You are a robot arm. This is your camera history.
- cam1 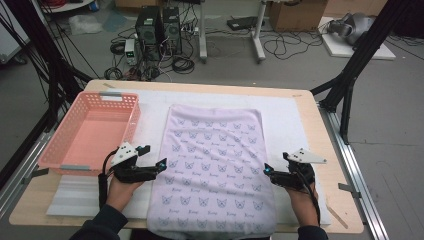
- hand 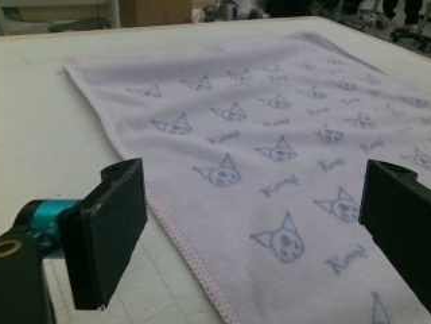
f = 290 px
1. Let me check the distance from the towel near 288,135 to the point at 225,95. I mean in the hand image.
About 0.078 m apart.
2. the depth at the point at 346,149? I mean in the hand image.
0.238 m.
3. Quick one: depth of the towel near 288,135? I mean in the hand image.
I'd say 0.242 m.
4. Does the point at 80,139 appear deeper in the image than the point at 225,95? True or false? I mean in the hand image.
False.
